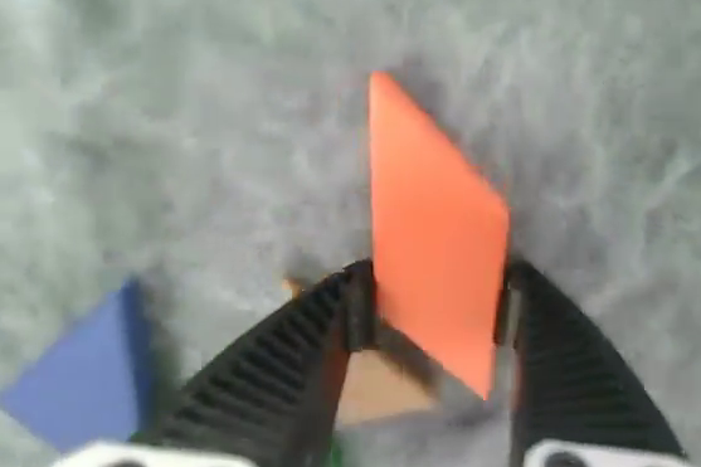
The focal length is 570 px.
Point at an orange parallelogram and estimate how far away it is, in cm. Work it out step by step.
Pixel: (441, 219)
Endpoints: (372, 237), (508, 233)
Span in the image = √((508 − 372)² + (237 − 233)²) = 136 px
True span ≈ 2.6 cm
Distance = focal length × true span ÷ span in the image = 570 × 2.6 ÷ 136 = 10.9 cm
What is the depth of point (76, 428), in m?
0.131
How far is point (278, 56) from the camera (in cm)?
9.9
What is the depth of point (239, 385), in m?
0.086
